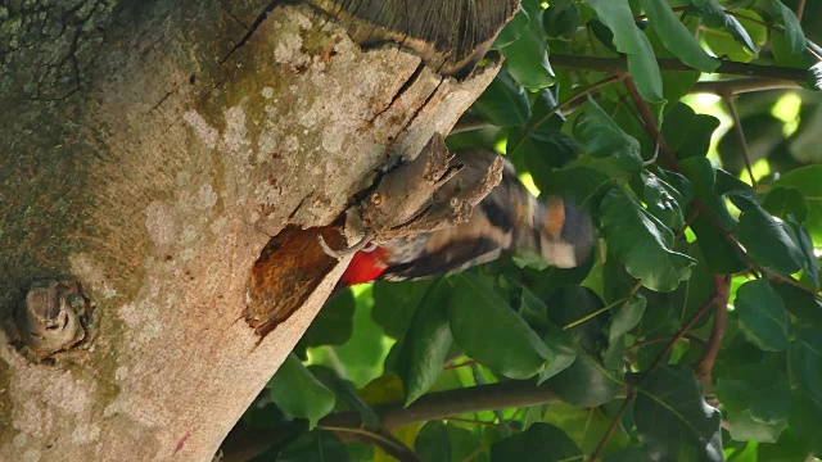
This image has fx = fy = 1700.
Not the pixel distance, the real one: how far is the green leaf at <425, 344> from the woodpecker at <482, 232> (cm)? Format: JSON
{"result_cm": 17.3}
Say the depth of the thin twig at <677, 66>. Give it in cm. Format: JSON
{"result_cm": 116.3}
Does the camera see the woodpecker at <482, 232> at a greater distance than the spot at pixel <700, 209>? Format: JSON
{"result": false}
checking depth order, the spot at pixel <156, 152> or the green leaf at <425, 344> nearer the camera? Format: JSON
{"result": "spot at pixel <156, 152>"}
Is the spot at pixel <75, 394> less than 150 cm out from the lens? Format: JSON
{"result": true}
